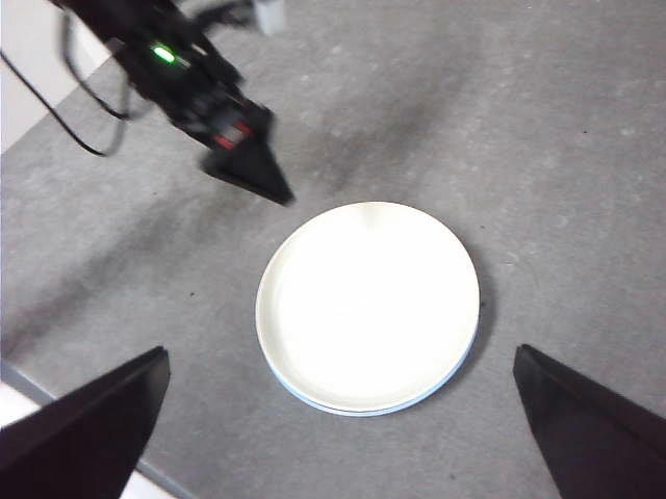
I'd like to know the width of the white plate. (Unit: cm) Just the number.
20.5

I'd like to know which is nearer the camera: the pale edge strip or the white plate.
white plate

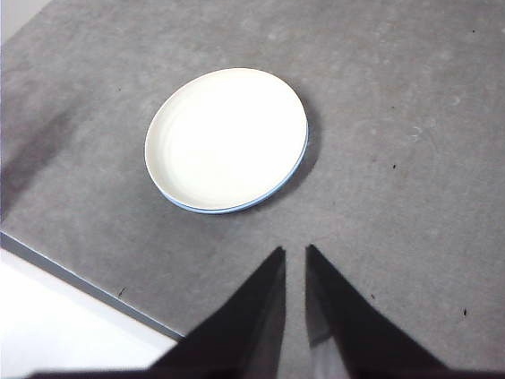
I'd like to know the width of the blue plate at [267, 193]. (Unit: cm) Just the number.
20.0

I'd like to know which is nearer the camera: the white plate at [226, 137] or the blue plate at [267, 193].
blue plate

